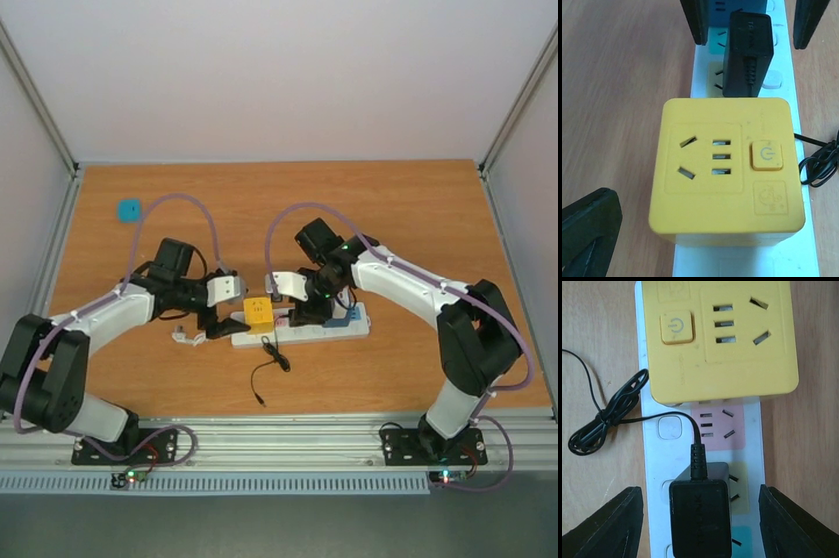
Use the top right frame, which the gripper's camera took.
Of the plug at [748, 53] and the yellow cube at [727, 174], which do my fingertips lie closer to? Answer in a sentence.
Looking at the plug at [748, 53] and the yellow cube at [727, 174], the one closer to the robot's fingers is the yellow cube.
